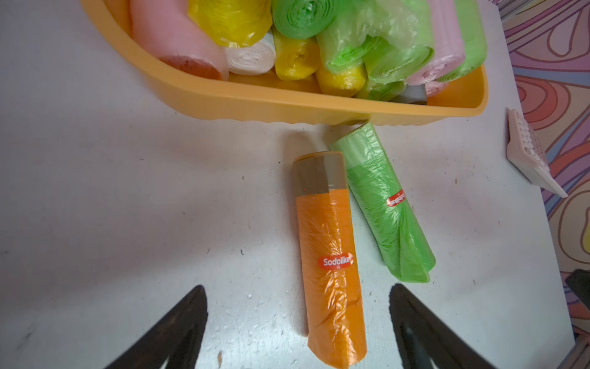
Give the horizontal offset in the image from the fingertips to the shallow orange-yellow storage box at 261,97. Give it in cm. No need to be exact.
2 cm left
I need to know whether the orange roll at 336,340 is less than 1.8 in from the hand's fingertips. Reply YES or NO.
NO
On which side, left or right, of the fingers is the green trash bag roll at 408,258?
right
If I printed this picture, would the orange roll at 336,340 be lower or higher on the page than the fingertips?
lower
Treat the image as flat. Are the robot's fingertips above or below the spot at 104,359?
above
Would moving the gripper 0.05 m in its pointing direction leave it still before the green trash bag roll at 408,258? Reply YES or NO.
YES
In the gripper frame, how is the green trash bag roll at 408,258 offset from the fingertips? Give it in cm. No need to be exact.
10 cm right, then 6 cm down, then 8 cm forward
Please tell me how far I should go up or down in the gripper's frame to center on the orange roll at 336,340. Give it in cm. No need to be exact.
7 cm down
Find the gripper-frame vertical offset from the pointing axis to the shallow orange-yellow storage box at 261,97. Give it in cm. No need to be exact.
8 cm up
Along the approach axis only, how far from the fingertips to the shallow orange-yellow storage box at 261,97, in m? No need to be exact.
0.05 m
